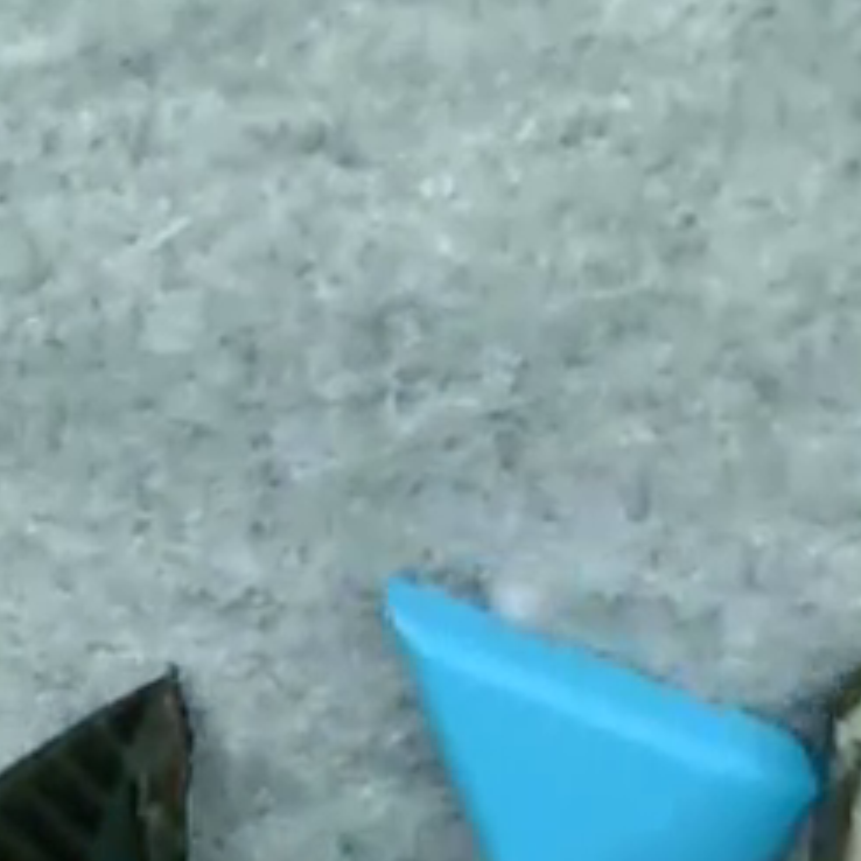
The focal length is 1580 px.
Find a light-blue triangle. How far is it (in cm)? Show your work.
Location: (631, 806)
Edge pixels: (481, 846), (778, 731)
Apparent size = √((778 − 481)² + (846 − 731)²) = 318 px
Real size ≈ 2.3 cm
Distance = focal length × real size ÷ apparent size = 1580 × 2.3 ÷ 318 = 11.4 cm
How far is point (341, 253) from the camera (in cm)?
10.7
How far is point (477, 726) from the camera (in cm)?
11.4
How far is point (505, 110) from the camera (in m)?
0.10
